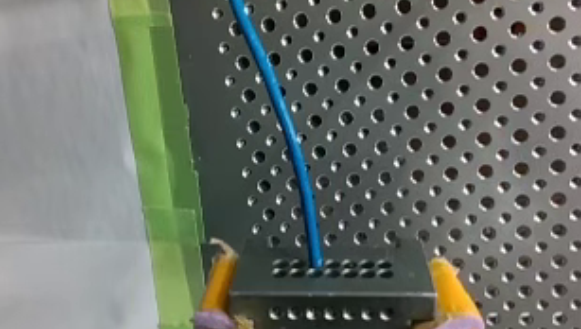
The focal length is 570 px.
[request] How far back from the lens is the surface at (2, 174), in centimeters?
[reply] About 44.3 cm
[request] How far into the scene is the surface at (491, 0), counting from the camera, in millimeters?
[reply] About 310 mm
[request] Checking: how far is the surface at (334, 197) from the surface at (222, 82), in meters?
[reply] About 0.101 m
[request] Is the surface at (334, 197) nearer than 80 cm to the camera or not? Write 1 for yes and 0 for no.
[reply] 1
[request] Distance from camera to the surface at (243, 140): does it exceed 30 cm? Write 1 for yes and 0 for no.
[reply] 1
